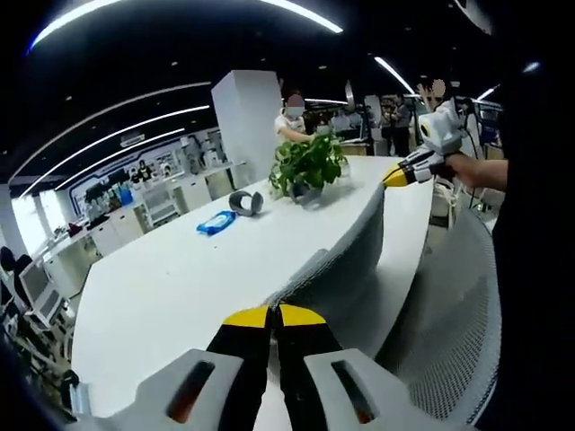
- relative depth the leafy potted plant at (x=309, y=167) wrt the smooth white table at (x=171, y=287): 33.7 centimetres.
- camera distance the point at (x=162, y=80) minus the point at (x=255, y=315): 238.1 centimetres.
- the point at (x=262, y=244) camera depth: 60.9 centimetres.
- relative depth the point at (x=231, y=150) wrt the point at (x=384, y=241): 345.3 centimetres.
- more distant: the point at (x=152, y=207) or the point at (x=168, y=232): The point at (x=152, y=207).
